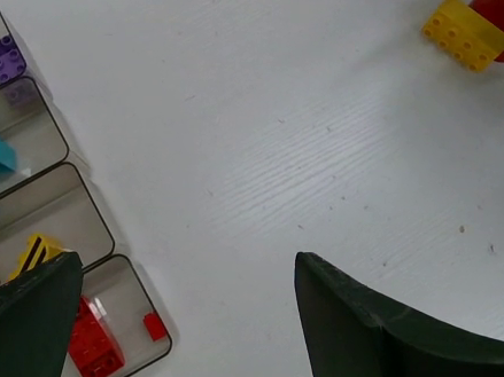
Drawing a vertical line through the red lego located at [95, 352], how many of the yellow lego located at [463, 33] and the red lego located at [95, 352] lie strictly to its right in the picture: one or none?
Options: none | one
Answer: one
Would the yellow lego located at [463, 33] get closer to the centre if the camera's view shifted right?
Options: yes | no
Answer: yes
